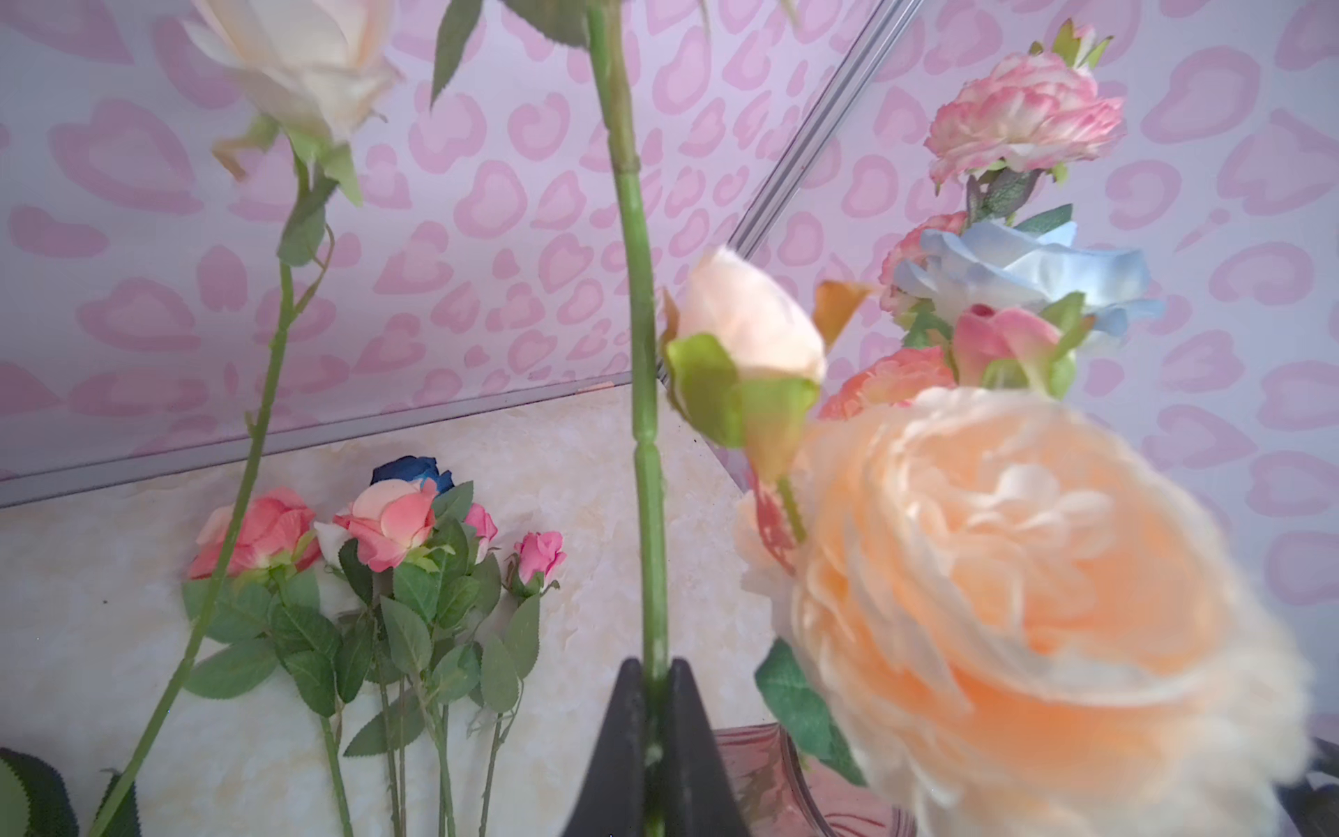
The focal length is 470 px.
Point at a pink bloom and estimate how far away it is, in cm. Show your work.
Location: (1029, 114)
Edge pixels: (1014, 54), (1030, 169)
Size in the image = sqrt((1030 - 1014)^2 + (169 - 54)^2) = 116 px
True size: about 5.0 cm
Depth = focal length * true size / size in the image = 470 * 5.0 / 116 = 20.3 cm
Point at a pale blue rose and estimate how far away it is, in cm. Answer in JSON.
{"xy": [992, 266], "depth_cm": 18.9}
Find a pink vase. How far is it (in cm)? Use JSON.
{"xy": [797, 800], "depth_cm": 26.8}
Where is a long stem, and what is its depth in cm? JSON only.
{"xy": [332, 745], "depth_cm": 33.4}
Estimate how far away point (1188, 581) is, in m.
0.063
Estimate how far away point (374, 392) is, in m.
0.514
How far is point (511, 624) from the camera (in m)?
0.424
